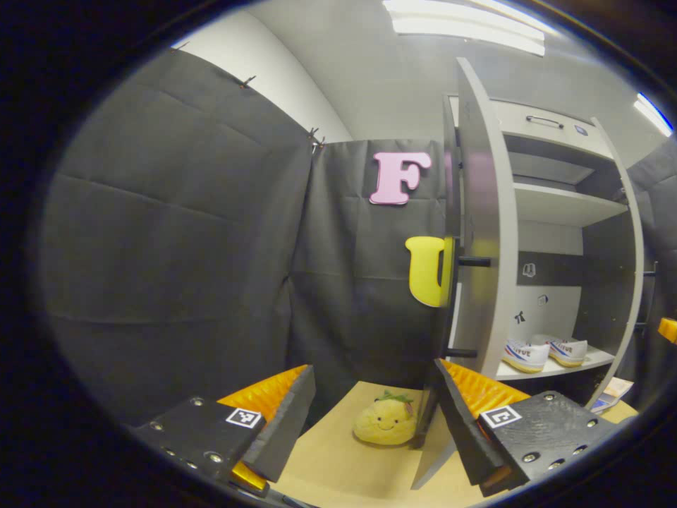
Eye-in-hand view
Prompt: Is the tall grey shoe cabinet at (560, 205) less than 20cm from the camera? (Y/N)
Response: N

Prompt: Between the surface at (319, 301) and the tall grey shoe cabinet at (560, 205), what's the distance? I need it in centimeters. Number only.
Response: 105.6

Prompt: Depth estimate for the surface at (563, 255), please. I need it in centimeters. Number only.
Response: 47.0

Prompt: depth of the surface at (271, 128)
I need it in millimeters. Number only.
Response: 943

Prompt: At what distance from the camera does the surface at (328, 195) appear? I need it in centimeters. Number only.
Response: 113.5

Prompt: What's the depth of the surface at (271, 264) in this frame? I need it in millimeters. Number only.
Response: 994

